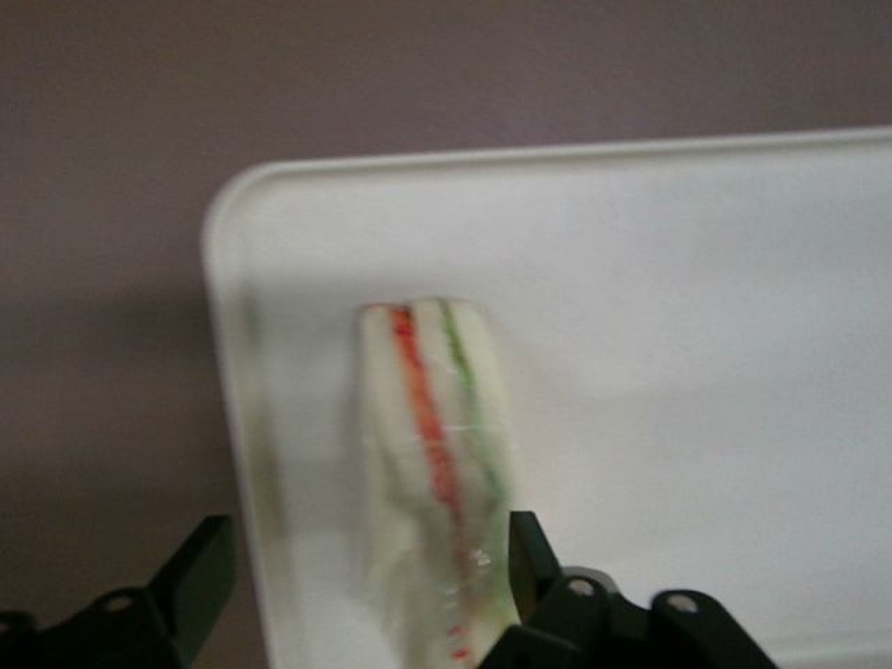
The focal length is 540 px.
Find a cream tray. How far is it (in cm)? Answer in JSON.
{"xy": [697, 350], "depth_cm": 24.6}
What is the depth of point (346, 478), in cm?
24.6
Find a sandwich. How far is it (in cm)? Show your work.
Pixel: (434, 462)
Edge pixels: (364, 488), (510, 479)
Size in pixels = sqrt((510 - 364)**2 + (488 - 479)**2) = 146 px
Physical size ~ 5.5 cm
Depth = focal length * physical size / size in pixels = 540 * 5.5 / 146 = 20.3 cm
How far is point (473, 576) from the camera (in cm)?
18.5
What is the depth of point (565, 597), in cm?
10.6
